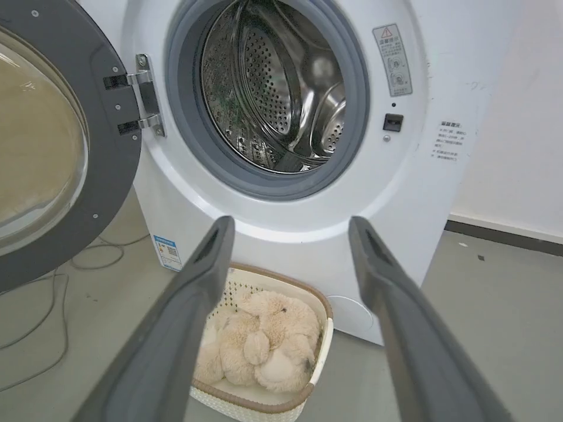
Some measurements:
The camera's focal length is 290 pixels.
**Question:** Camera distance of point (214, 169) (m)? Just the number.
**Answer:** 0.550

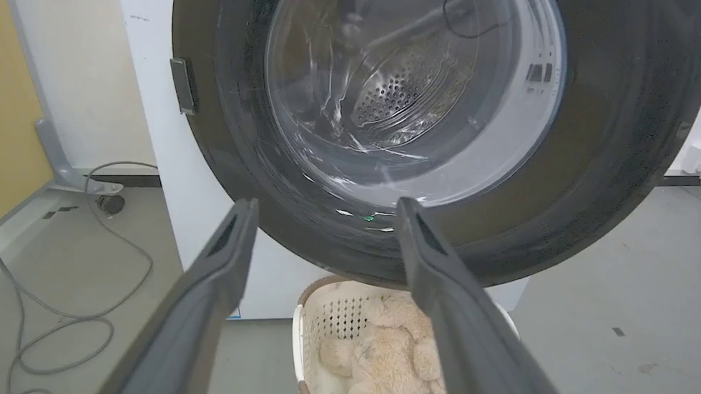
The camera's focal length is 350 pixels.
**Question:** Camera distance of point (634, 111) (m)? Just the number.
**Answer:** 0.335

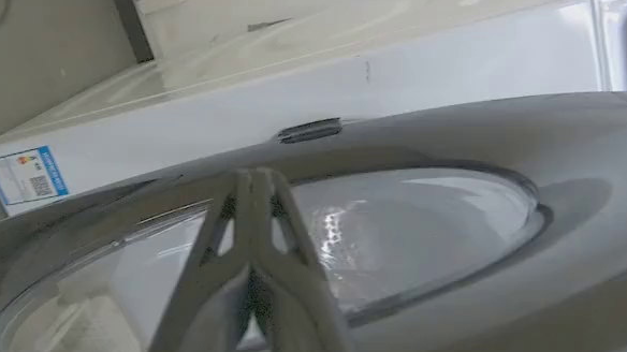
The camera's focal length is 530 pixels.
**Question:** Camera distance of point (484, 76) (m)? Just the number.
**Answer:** 0.576

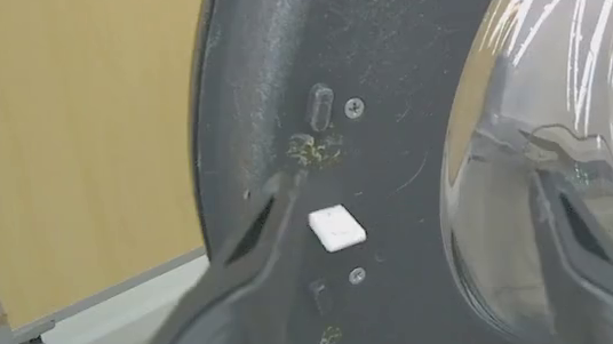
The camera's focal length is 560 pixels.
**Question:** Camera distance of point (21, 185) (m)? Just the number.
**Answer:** 0.718

